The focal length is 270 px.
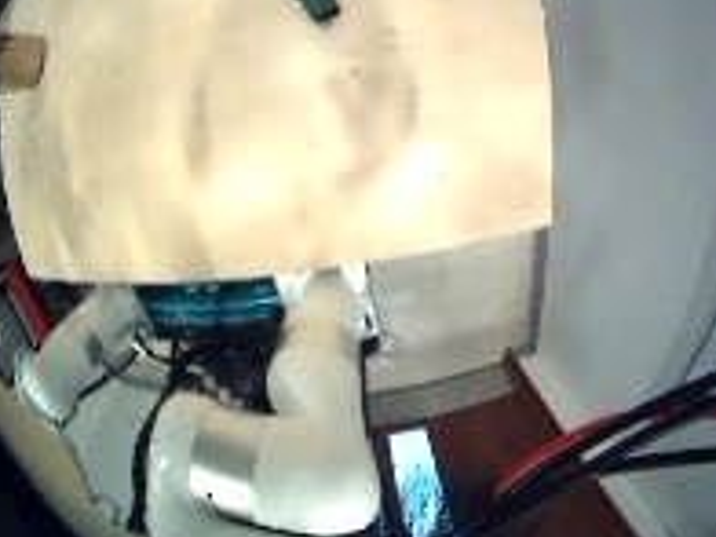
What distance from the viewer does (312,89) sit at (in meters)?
0.274

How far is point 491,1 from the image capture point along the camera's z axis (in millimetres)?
201

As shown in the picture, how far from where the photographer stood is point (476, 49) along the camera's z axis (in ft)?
0.776

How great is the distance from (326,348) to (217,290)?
294 millimetres

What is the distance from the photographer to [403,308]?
1359 millimetres

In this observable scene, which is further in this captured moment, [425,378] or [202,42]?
[425,378]

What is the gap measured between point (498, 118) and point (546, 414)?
1.431 m

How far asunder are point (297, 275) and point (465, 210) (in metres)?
0.267

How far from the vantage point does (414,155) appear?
0.309 m

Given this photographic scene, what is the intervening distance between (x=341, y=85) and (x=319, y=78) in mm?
28

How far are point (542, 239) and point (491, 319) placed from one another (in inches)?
20.71

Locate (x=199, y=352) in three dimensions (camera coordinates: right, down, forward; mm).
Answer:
(-332, 191, 562)

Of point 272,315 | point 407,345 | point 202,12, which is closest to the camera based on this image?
point 202,12

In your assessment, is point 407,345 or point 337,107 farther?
point 407,345

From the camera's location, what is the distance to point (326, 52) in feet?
0.825

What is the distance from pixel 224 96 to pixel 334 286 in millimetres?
282

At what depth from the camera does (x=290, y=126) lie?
29.6 cm

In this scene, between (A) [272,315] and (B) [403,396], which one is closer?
(A) [272,315]

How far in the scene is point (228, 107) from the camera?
0.287 meters

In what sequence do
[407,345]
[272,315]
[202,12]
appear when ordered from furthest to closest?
[407,345]
[272,315]
[202,12]

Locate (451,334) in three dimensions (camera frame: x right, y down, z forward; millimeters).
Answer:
(484, 376, 1470)

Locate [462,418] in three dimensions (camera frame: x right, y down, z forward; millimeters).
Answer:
(523, 877, 1452)

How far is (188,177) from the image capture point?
332 millimetres
